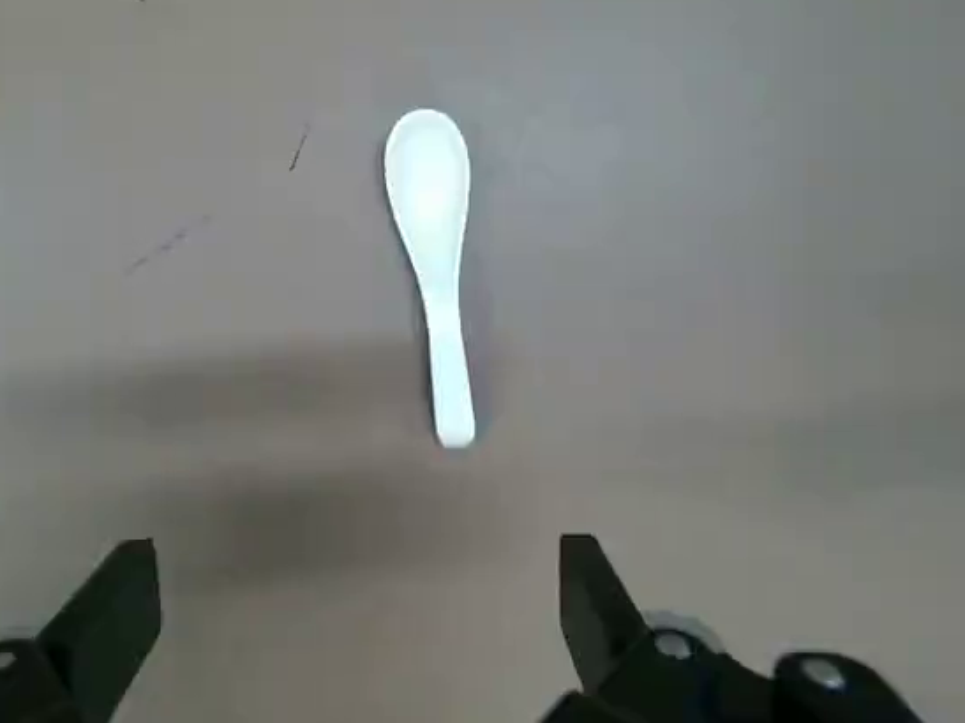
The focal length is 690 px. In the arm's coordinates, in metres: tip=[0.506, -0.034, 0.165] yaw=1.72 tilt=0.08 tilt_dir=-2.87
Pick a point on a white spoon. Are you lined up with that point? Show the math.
White spoon: at (426, 149)
Going straight down, the gripper lands at: (388, 408)
Offset right in the picture ~ 0.017 m
Offset up in the picture ~ 0.116 m
Picture right, in the arm's axes = (cos(yaw), sin(yaw)) = (cos(1.72), sin(1.72)) = (-0.149, 0.989)
Picture up, in the arm's axes = (-sin(yaw), cos(yaw)) = (-0.989, -0.149)
Move = offset right * picture right + offset up * picture up = 0.017 * (-0.149, 0.989) + 0.116 * (-0.989, -0.149) = (-0.117, 0.000) m
New position = tip + move = (0.506, -0.034) + (-0.117, 0.000) = (0.389, -0.034) m
Distance to move = sqrt((-0.117)**2 + 0.000**2) = 0.117 m
Lined up (within 0.02 m)? 0.117 >= 0.02, so no
